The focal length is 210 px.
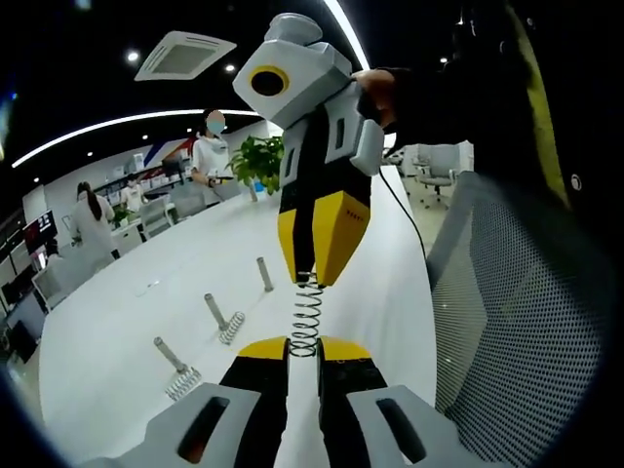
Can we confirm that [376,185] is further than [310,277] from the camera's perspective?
Yes

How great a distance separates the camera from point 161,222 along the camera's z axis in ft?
8.108

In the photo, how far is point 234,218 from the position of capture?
32.40 inches

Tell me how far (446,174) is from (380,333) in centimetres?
366.7

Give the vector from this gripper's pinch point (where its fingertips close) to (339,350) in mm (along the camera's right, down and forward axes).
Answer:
(12, -6, -25)

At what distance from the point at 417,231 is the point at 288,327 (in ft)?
1.134

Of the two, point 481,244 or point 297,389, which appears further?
point 481,244

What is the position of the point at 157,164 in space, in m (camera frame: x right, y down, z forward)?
(-4.058, -2.103, 4.213)

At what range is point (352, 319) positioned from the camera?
23.7 cm

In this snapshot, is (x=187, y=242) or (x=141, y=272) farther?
(x=187, y=242)

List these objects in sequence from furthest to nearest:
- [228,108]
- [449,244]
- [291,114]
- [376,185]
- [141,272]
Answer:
[228,108] > [376,185] > [141,272] > [449,244] > [291,114]

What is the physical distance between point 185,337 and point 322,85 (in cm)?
33.3

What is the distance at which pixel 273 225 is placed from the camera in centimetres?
63.3

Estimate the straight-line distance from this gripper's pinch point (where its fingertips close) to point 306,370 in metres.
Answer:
0.099

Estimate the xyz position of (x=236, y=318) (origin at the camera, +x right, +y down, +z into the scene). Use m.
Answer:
(-0.100, 0.107, 0.265)

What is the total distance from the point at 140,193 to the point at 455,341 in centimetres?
497.2

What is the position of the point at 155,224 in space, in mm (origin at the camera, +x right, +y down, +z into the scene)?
(-2181, -247, 2377)

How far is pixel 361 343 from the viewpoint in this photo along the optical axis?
0.656 feet

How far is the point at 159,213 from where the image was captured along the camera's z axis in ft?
8.022

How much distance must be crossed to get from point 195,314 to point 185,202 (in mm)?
2260

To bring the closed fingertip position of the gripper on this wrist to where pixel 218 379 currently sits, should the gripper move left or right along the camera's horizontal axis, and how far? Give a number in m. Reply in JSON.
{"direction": "left", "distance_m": 0.101}

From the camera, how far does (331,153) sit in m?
0.111

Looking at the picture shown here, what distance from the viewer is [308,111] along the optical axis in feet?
0.445

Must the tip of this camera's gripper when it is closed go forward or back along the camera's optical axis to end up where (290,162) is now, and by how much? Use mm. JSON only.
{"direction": "forward", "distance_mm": 32}

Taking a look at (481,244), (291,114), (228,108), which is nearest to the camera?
(291,114)

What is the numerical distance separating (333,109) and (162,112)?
470.1cm

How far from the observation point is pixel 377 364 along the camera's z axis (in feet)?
0.562
